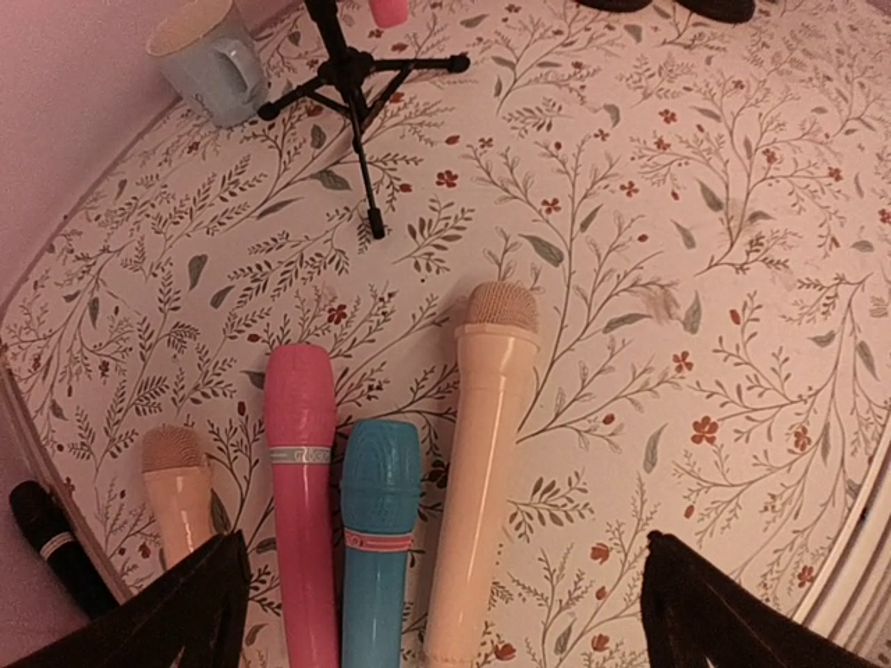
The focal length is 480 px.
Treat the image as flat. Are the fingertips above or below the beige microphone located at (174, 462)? below
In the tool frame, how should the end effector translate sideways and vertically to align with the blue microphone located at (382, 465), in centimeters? left: 3.1 cm, down: 7.8 cm
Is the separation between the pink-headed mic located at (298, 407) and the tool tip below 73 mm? nope
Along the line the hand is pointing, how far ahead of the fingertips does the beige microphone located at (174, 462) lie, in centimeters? around 12.7 cm
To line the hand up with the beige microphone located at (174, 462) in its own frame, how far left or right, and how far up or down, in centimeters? left: 16.2 cm, down: 9.4 cm
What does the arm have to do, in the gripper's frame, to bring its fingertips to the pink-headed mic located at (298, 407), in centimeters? left: 8.0 cm, down: 6.2 cm, forward: 14.7 cm
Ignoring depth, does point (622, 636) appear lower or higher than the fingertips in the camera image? lower
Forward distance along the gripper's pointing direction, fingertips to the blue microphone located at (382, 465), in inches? around 4.7 in
